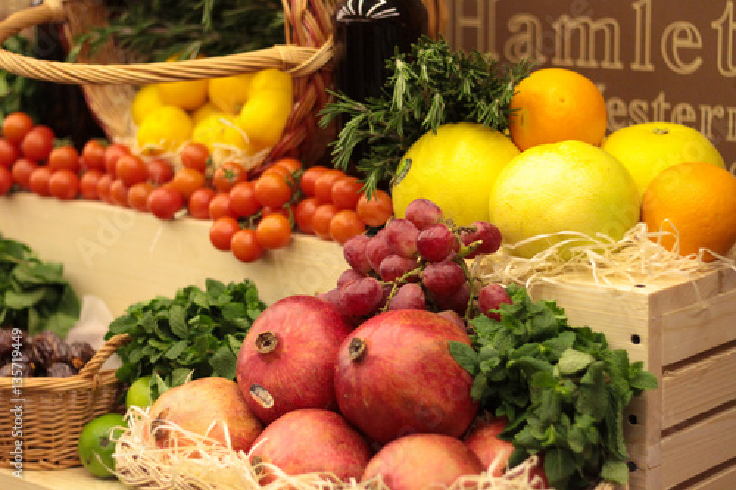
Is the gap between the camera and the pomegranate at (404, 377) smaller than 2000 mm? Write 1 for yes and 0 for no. 1
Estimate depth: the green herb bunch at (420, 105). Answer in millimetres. Roughly 1154 mm from the viewpoint.
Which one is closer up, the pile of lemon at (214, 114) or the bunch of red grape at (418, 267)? That's the bunch of red grape.
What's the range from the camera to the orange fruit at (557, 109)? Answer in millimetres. 1130 mm.
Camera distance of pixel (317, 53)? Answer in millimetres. It's about 1276 mm away.
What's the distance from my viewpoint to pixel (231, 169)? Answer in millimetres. Close to 1347 mm.
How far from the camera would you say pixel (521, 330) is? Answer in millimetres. About 986 mm.
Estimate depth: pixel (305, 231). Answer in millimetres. Estimated at 1313 mm.
